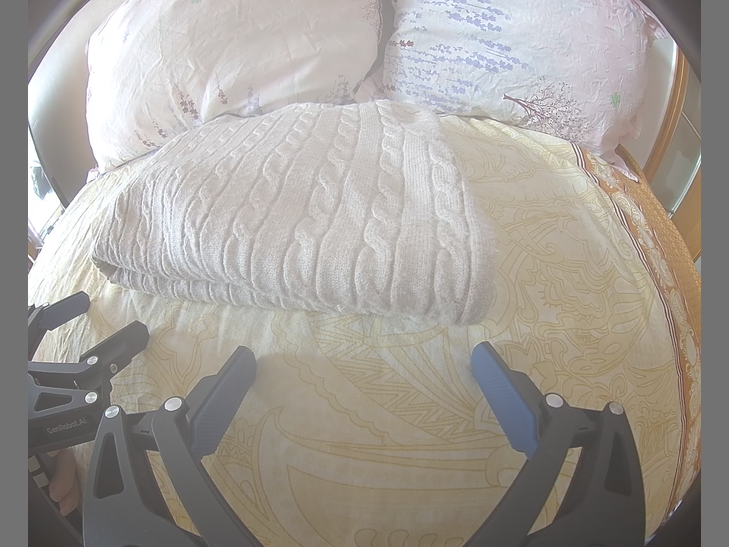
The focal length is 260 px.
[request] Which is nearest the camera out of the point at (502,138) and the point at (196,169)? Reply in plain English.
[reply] The point at (196,169).
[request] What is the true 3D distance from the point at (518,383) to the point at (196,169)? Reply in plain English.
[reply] About 17.5 cm.
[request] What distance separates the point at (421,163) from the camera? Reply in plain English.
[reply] 12.2 cm.
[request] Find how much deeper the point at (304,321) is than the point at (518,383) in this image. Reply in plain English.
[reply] About 4.7 cm further away.
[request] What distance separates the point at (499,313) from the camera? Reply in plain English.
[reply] Maybe 12.0 cm.
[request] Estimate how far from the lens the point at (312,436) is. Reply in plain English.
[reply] 8.9 cm from the camera.
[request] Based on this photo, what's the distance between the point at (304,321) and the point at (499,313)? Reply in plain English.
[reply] Just about 9.8 cm.
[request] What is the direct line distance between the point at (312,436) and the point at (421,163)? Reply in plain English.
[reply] 13.7 cm
